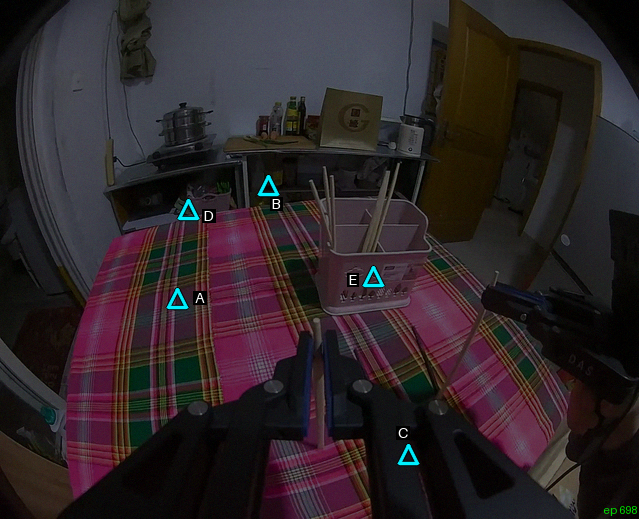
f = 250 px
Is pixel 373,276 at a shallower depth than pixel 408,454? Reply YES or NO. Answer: NO.
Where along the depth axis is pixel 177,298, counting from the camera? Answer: 352 mm.
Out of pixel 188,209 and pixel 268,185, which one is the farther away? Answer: Pixel 268,185.
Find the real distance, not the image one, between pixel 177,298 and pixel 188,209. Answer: 940 mm.
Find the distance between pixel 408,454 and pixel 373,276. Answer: 282 mm.
